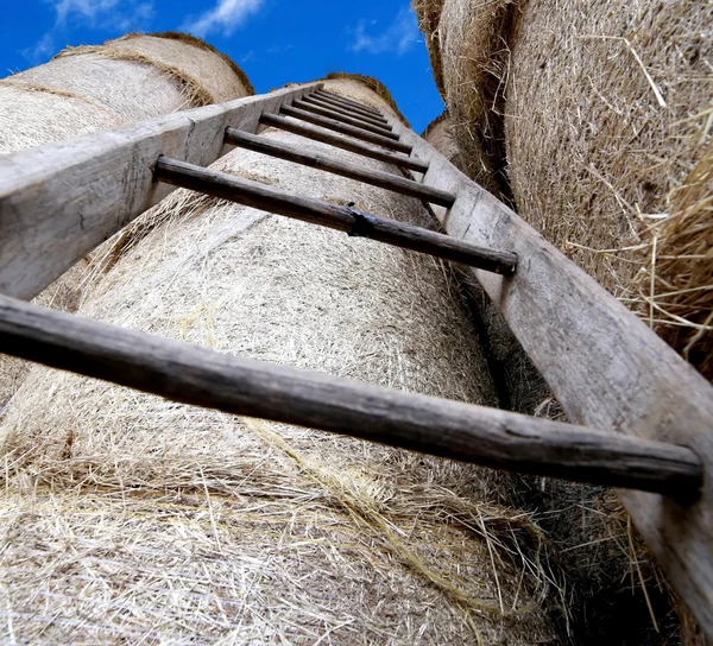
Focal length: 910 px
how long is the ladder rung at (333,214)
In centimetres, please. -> About 39.0 centimetres.
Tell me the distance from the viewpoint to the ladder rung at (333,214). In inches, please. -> About 37.9 inches.
